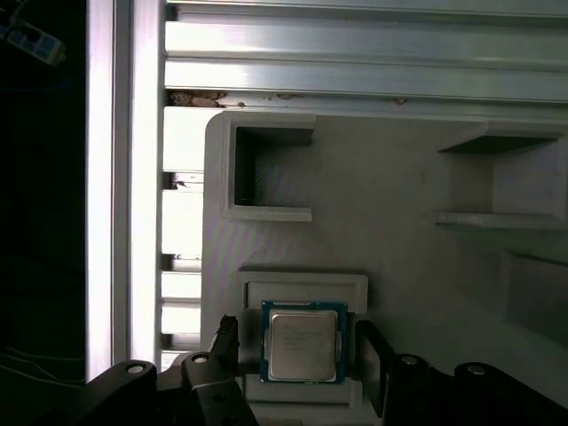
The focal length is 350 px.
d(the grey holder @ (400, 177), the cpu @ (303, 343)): 3.4 inches.
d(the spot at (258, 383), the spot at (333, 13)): 7.0 inches.
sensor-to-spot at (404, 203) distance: 6.4 inches.
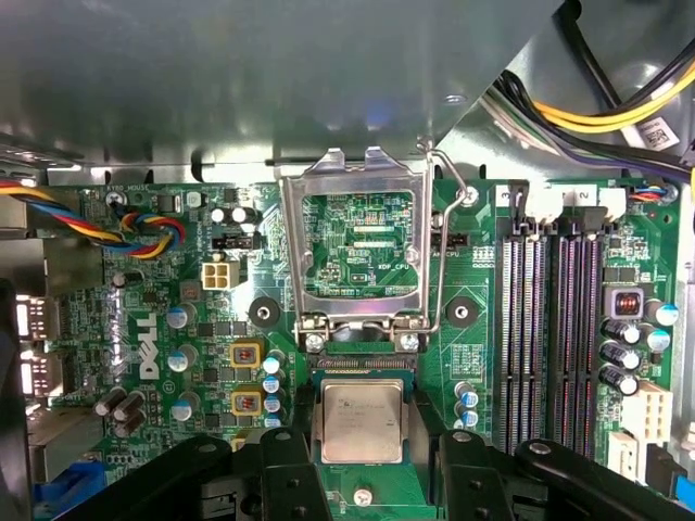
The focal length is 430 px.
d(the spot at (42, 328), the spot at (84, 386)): 1.1 inches.
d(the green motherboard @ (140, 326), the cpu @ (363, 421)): 3.7 inches.
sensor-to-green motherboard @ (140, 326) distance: 6.6 inches.
